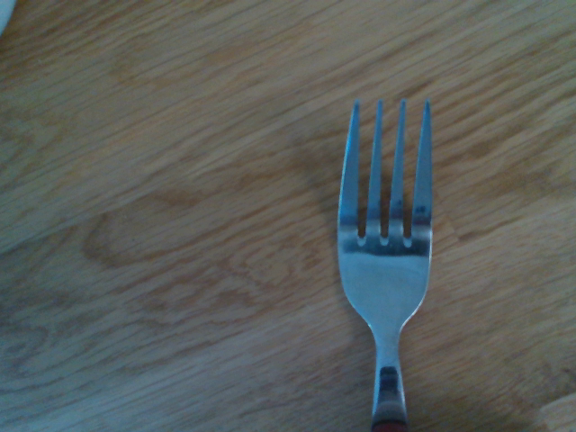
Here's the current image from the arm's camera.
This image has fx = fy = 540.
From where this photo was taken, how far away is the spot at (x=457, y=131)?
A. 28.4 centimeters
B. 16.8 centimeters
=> B
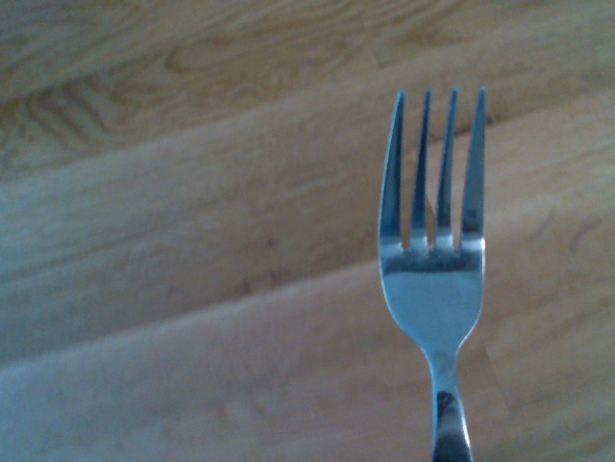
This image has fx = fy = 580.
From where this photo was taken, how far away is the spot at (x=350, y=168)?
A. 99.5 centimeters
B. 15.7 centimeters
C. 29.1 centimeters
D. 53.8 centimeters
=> C
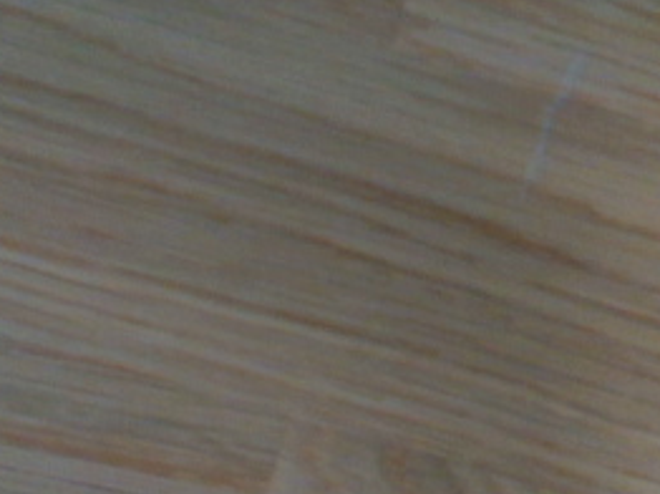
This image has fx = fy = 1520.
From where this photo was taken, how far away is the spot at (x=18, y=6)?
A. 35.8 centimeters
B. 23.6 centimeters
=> B
